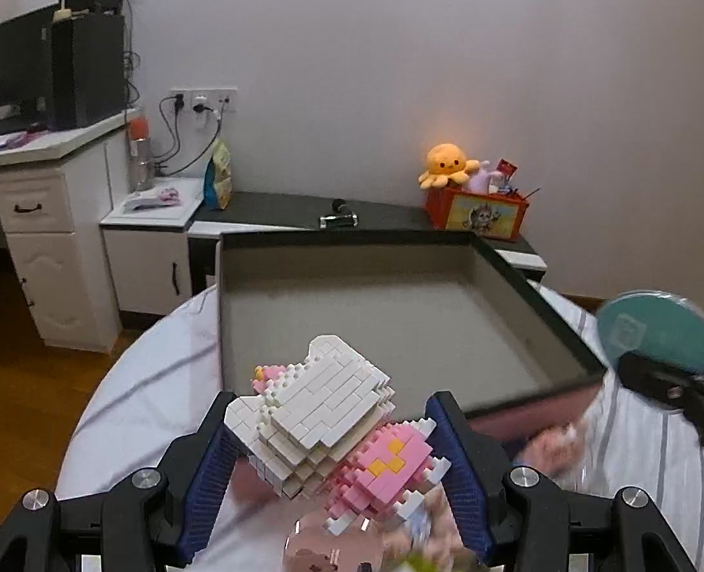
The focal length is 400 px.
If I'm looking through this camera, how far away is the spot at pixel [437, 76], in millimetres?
1245mm
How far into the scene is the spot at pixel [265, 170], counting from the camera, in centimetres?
139.7cm
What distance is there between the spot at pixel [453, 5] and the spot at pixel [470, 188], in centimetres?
66.5cm
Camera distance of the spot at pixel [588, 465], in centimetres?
25.0cm
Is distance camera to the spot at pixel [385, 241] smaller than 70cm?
Yep
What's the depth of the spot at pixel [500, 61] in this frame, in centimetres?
120.7cm
